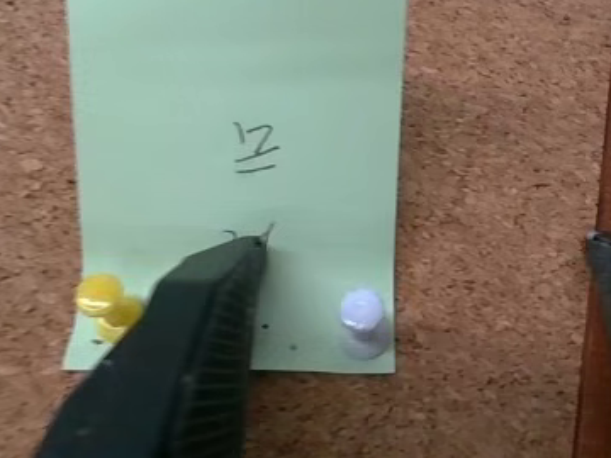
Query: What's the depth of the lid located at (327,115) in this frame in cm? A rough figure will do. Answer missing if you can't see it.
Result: missing
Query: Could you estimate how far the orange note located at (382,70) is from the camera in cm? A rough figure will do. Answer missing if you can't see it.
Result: missing
Query: I'd like the distance from the camera to pixel (508,316). Report lengths in cm. A rough figure will do.
Result: About 11 centimetres
Query: Find the pale white pushpin. Give the pixel, then the depth in cm. Answer missing if you can't see it.
Result: (362,312), 10 centimetres
Query: What is the distance between pixel (219,258) and the yellow pushpin located at (97,297), measured point to point in cm? A rough figure will do. Answer missing if you can't see it.
Result: About 2 centimetres
Query: Point to a green note, then give the depth in cm. Answer missing if you can't see it.
Result: (238,111), 10 centimetres
